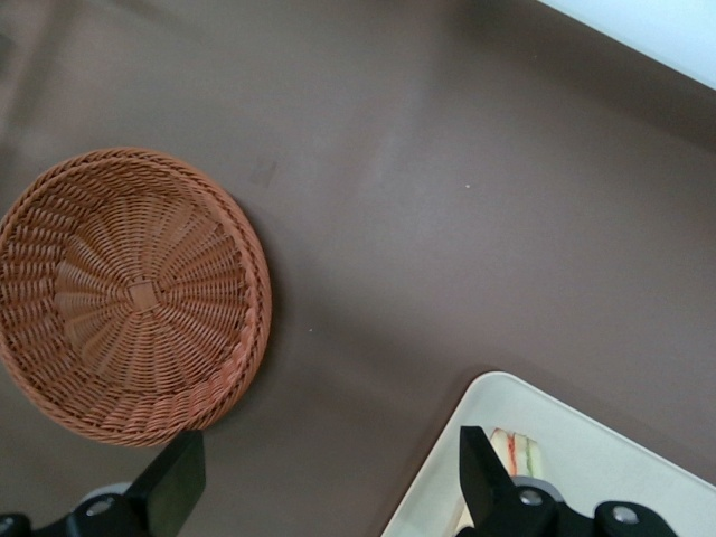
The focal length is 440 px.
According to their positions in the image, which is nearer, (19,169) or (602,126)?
(602,126)

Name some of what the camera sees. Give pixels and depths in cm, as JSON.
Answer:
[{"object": "sandwich", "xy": [517, 451], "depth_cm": 44.8}, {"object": "basket", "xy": [129, 293], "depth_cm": 46.5}, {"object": "tray", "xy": [582, 471], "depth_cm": 45.0}]

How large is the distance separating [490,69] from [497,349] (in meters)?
0.29

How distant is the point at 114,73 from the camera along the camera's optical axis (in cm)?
46.8

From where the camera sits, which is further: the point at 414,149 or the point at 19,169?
the point at 19,169

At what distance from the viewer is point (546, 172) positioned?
1.441 feet

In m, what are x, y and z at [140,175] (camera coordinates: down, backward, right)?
(-0.101, -0.436, -0.223)

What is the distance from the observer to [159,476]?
115 mm

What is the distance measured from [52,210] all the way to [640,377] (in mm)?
631

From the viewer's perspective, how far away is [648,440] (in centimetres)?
44.5

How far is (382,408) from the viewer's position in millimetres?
465

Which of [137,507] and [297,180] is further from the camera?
[297,180]

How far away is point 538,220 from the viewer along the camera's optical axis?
443 mm

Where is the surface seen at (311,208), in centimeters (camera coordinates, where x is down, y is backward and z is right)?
(-7.0, -45.9, -5.3)

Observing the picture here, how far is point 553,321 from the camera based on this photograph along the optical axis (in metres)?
0.45

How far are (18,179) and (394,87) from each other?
42.8cm

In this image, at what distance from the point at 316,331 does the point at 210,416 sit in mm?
133

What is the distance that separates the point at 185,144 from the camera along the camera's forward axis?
465 millimetres
